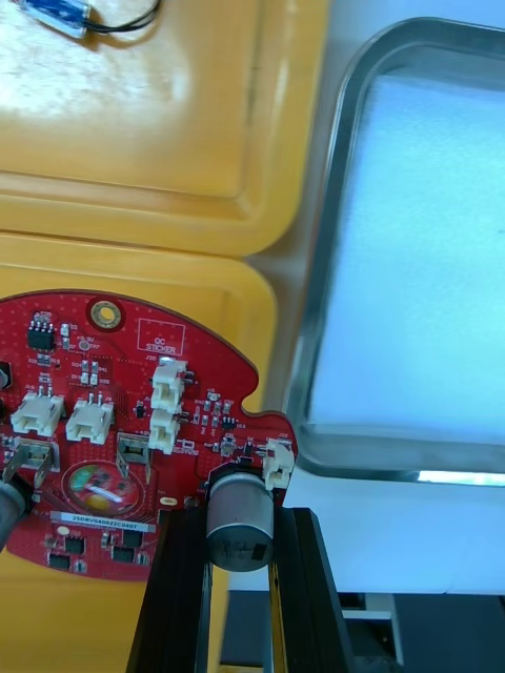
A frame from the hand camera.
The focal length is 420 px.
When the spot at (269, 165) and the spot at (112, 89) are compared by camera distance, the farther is the spot at (112, 89).
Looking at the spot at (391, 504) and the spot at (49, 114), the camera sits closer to the spot at (49, 114).
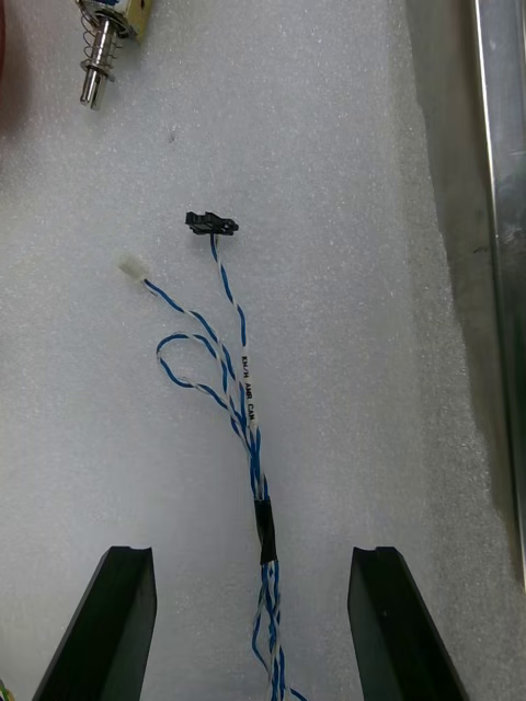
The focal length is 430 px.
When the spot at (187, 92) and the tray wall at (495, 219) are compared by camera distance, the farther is the spot at (187, 92).
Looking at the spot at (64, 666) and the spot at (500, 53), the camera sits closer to the spot at (64, 666).
